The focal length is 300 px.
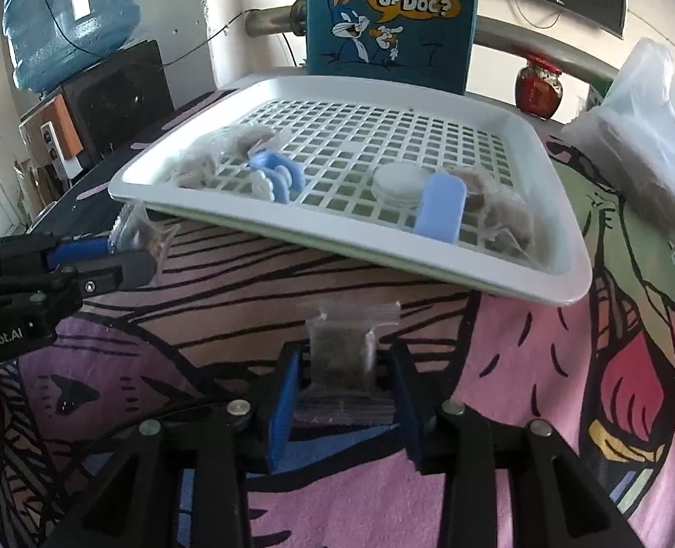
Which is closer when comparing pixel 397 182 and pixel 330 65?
pixel 397 182

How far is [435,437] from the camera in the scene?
2.71 inches

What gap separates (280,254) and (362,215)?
2.02 inches

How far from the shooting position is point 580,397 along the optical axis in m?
0.104

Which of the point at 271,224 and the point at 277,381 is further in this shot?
the point at 271,224

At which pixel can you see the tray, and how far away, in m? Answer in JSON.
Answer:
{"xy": [564, 265], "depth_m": 0.121}

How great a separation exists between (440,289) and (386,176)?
3.04 inches

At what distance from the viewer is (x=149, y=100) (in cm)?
39.4

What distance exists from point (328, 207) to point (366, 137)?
0.105 metres

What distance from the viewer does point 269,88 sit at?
309mm

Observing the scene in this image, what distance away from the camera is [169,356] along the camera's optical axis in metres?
0.128

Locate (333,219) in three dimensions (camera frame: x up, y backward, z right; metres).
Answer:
(0.023, -0.129, -0.002)

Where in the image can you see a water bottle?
[68,10]

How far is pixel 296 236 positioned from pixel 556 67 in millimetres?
523

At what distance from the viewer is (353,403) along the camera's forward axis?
10.8 cm

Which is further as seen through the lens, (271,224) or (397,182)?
(397,182)

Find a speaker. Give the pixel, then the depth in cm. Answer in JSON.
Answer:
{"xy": [117, 93], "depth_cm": 32.0}

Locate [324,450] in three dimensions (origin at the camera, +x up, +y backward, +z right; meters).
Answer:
(-0.068, -0.103, -0.005)

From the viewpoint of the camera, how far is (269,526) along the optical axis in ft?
0.268

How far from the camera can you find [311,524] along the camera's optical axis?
83 mm
